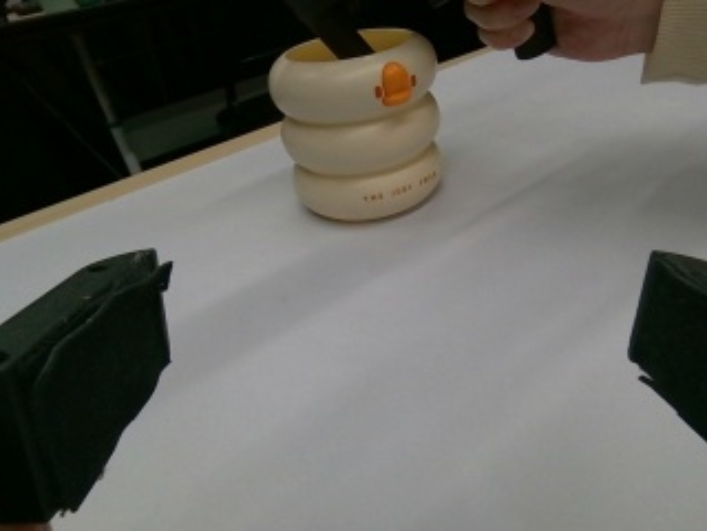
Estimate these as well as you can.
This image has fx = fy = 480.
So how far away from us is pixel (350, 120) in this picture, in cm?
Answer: 26.9
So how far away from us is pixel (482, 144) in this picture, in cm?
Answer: 38.6
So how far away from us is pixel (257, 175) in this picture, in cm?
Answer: 40.0
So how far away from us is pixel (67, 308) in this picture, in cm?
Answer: 6.9
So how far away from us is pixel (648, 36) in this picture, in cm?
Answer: 24.7
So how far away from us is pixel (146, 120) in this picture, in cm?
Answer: 156.7
